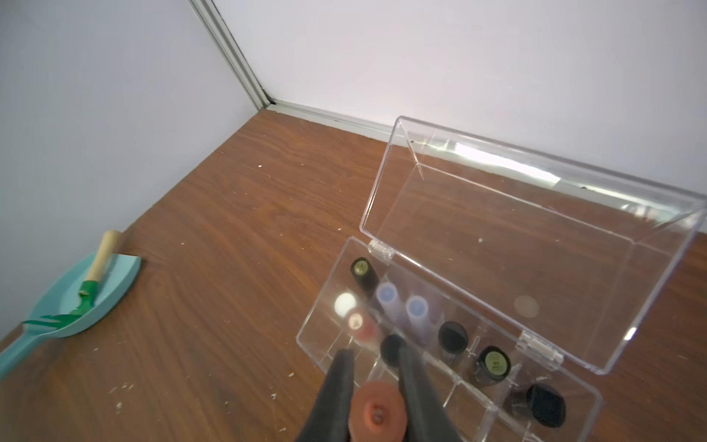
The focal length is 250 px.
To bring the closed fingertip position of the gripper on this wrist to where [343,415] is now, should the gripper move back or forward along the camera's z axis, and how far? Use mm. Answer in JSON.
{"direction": "back", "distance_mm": 38}

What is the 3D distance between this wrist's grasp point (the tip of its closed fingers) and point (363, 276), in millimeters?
124

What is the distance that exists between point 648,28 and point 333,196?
1.181 ft

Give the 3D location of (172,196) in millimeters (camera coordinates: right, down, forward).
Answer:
(-397, -48, 508)

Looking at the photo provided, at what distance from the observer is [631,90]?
0.226 meters

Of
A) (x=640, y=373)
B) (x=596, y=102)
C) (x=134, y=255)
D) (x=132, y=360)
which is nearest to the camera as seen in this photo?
(x=640, y=373)

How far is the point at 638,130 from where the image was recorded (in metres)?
0.243

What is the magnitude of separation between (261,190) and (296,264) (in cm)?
18.0

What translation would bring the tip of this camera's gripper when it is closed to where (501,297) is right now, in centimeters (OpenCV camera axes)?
(14.1, 2.3, 16.2)

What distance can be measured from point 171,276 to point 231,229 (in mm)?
109

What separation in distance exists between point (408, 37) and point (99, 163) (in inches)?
22.08

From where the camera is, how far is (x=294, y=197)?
0.421 meters

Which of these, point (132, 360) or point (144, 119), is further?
point (144, 119)

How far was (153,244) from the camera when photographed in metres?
0.436

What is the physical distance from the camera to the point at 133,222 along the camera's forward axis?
0.507m

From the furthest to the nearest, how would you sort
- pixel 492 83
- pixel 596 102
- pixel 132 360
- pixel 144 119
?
pixel 144 119, pixel 132 360, pixel 492 83, pixel 596 102

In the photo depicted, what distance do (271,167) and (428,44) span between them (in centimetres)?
33.3

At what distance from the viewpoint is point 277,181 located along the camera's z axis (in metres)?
0.457

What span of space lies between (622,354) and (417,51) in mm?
364

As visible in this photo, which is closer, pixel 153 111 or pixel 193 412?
pixel 193 412

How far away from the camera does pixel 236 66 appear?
544 millimetres

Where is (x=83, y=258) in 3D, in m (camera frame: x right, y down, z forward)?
(-0.507, 0.062, 0.442)

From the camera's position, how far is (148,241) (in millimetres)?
443

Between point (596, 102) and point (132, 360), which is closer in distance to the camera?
point (596, 102)

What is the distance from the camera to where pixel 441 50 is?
0.985 feet

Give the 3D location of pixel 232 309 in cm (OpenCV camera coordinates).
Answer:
(-17.6, 10.8, 32.6)

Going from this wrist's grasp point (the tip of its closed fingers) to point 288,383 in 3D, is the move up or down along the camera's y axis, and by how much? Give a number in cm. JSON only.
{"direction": "down", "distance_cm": 10.9}
